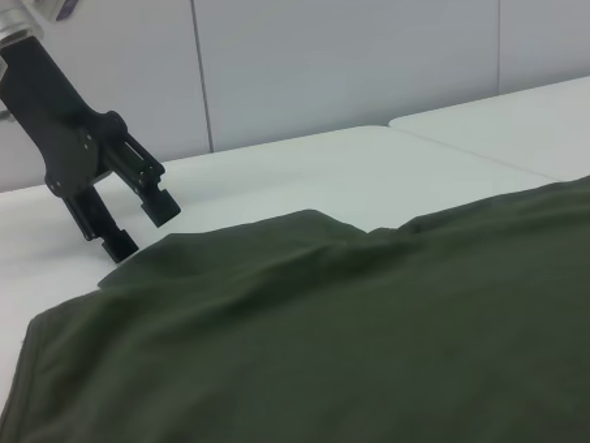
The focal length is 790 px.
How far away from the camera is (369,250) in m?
0.520

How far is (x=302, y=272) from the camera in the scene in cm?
49.9

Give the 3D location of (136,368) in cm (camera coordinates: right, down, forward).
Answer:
(-8.0, 7.4, 40.3)

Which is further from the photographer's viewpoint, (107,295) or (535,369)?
(107,295)

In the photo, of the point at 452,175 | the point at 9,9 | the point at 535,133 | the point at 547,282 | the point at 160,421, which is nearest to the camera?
the point at 160,421

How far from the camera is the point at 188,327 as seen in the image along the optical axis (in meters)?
0.442

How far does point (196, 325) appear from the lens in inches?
17.48

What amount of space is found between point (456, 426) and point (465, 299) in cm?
12.9

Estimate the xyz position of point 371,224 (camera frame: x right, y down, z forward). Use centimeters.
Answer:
(5.9, 0.3, 60.6)

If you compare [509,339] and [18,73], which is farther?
[18,73]

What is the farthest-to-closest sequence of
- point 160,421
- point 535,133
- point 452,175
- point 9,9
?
1. point 535,133
2. point 452,175
3. point 9,9
4. point 160,421

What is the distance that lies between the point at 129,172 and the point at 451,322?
0.255 meters

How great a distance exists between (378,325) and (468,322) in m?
0.048

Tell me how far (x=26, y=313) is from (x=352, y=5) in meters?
0.532

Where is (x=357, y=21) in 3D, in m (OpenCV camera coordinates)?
(0.071, -0.227, 0.893)

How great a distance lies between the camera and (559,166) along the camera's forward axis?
69.9 cm

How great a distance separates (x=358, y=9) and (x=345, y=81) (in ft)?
0.266

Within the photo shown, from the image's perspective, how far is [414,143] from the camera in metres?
0.820

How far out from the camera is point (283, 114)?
0.890 m

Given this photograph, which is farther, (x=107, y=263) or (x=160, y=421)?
(x=107, y=263)

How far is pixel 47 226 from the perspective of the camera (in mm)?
673

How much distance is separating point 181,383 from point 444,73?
0.681 m

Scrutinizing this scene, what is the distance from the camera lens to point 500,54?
3.267 feet
